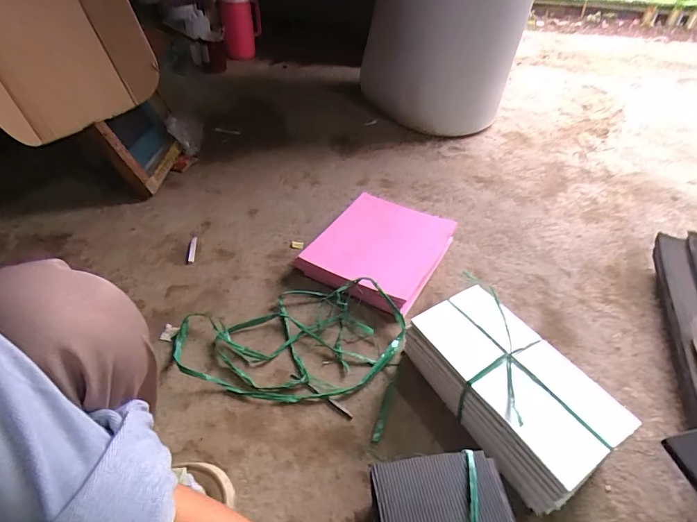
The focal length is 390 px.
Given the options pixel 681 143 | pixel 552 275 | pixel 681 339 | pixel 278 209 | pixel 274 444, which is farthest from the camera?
pixel 681 143

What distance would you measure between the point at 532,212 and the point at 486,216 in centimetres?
13.4

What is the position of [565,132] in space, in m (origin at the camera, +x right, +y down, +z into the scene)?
(0.825, -0.490, 1.466)

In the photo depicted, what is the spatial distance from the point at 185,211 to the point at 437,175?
719mm

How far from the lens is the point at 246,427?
0.59 metres

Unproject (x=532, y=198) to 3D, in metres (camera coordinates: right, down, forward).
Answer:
(0.532, -0.181, 1.113)

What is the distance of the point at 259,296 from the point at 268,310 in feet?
0.13

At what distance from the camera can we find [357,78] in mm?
1947

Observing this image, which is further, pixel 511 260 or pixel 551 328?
pixel 511 260

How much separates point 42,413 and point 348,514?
42.6 centimetres

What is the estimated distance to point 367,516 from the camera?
0.50 m

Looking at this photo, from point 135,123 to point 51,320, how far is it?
1.05 metres

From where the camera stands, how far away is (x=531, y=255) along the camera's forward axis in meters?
0.90

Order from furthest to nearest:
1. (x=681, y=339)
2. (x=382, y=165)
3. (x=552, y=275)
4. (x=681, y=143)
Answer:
(x=681, y=143)
(x=382, y=165)
(x=552, y=275)
(x=681, y=339)

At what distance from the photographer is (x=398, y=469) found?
0.43 metres

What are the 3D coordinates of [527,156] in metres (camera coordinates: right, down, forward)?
(0.604, -0.353, 1.303)

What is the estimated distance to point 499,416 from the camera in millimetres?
497

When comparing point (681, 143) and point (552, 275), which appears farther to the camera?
point (681, 143)

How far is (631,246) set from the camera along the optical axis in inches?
37.18

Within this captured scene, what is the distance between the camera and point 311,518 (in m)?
0.51

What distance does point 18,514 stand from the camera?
187mm

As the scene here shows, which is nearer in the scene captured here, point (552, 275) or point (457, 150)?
point (552, 275)

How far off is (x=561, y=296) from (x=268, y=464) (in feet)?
2.14
